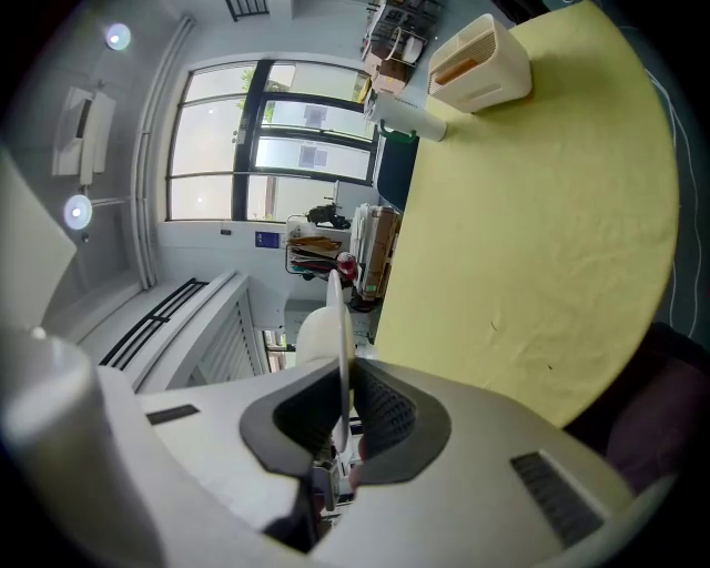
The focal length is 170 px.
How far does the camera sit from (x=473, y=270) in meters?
0.316

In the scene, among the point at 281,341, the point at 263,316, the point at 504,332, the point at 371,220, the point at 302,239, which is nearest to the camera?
the point at 504,332

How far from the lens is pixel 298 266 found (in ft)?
9.134

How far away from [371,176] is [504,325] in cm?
351.4

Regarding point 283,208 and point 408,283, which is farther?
point 283,208

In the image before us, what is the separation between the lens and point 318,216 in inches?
99.42

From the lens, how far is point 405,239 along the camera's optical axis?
23.45 inches

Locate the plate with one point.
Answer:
(343, 316)

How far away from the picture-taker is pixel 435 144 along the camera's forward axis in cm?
40.7

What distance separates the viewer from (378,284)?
2.297m

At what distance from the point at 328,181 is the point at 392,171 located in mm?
2774

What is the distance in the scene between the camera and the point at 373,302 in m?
2.458

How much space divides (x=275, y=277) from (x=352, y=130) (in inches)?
128.11

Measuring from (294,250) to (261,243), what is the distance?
30.69 inches

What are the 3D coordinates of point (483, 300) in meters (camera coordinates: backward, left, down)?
(-0.288, -0.260, 0.037)

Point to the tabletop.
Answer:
(520, 211)

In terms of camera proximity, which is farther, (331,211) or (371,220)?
(331,211)

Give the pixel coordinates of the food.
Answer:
(313,333)

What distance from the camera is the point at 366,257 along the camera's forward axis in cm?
218.5

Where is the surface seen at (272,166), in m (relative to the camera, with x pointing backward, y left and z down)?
(-2.608, 1.521, -2.147)
